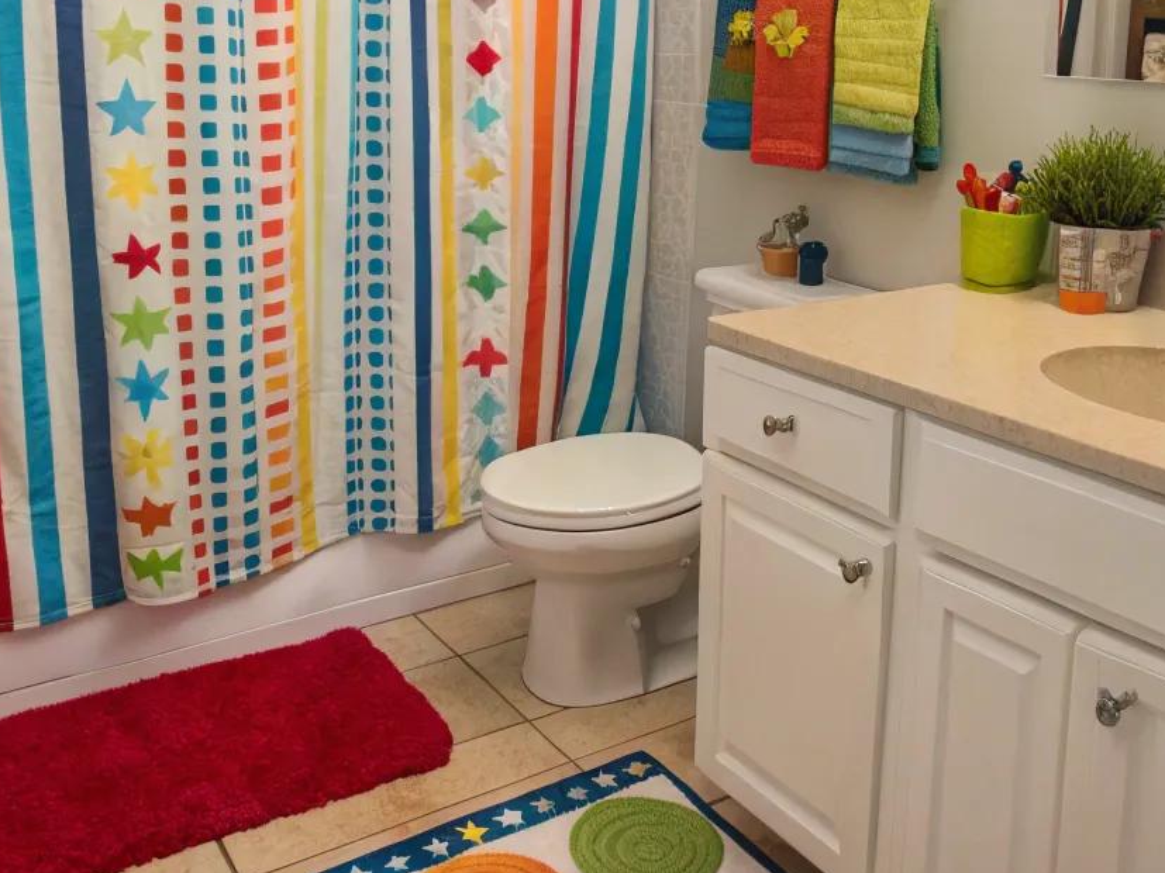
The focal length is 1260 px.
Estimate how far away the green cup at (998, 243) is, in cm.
182.4
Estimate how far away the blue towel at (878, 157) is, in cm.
202.9
